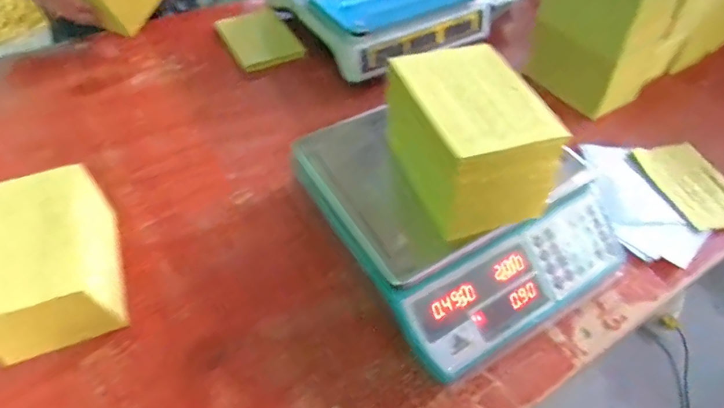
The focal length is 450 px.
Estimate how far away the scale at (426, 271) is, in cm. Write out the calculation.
Opposite edges: (379, 106), (530, 333)
Actual size ≈ 32.4 cm
Size in the image = √((530 − 379)² + (333 − 106)²) = 273 px
Distance = focal length × actual size / size in the image = 450 × 32.4 / 273 = 53.4 cm
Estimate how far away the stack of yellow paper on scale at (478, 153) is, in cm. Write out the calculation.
Opposite edges: (479, 43), (478, 234)
Actual size ≈ 20.6 cm
Size in the image = √((479 − 478)² + (234 − 43)²) = 191 px
Distance = focal length × actual size / size in the image = 450 × 20.6 / 191 = 48.5 cm
